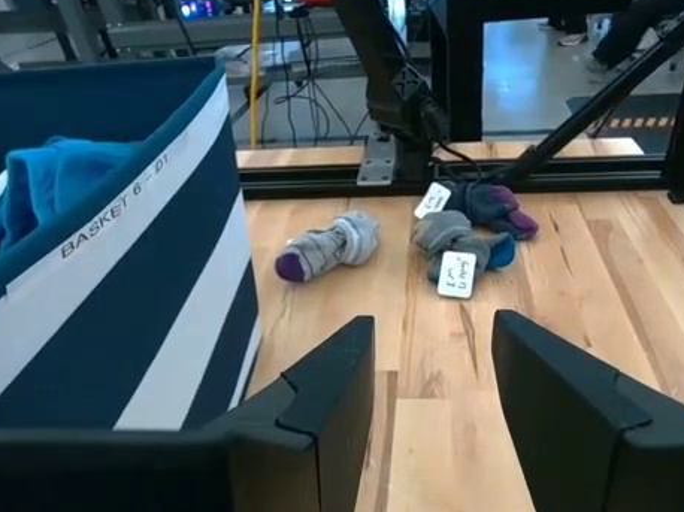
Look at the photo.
> In standard image coordinates, is the x value of the bin at 96,335 greater than half the image width?
no
> The bin at 96,335 would fall on which page of a book spread, left or right, if the image is printed mirrored?
right
